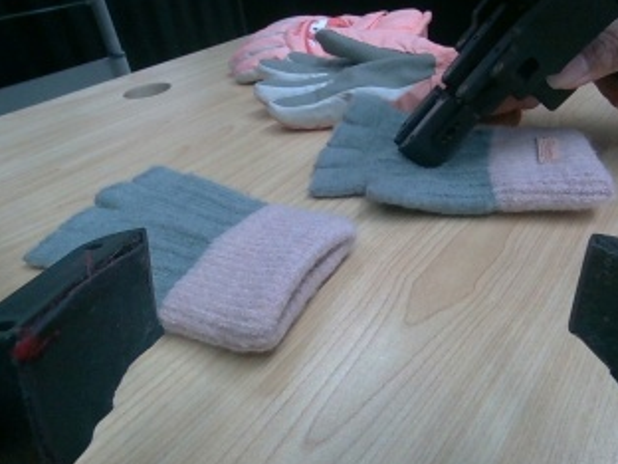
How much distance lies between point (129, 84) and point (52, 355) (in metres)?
0.488

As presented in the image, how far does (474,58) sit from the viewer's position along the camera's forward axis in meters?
0.236

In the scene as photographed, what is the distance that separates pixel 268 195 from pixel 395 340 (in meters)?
0.128

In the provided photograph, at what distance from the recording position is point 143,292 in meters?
0.090

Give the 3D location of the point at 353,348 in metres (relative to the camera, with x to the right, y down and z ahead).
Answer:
(0.017, 0.043, 0.160)

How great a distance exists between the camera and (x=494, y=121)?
10.66 inches

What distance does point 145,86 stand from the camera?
1.566 feet

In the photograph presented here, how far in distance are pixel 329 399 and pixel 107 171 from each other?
0.799 ft

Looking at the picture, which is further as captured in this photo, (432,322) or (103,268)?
(432,322)

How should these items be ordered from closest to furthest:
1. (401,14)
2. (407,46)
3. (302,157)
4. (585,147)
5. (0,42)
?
(585,147)
(302,157)
(407,46)
(401,14)
(0,42)

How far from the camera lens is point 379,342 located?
0.529 ft

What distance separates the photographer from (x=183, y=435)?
140 mm

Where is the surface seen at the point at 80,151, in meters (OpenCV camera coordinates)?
(-0.180, -0.063, 0.344)

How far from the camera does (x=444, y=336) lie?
0.160 metres

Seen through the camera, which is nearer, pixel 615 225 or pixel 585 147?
pixel 615 225

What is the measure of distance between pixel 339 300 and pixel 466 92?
124 millimetres

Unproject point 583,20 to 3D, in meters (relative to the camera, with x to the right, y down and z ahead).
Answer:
(0.120, -0.092, 0.183)

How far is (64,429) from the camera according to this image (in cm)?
6.8

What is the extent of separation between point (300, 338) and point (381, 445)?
5.1 centimetres

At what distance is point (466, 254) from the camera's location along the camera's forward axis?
0.195m

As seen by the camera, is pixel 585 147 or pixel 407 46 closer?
pixel 585 147

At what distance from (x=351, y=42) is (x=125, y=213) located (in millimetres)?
216

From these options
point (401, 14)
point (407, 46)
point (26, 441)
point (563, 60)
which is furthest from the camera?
point (401, 14)
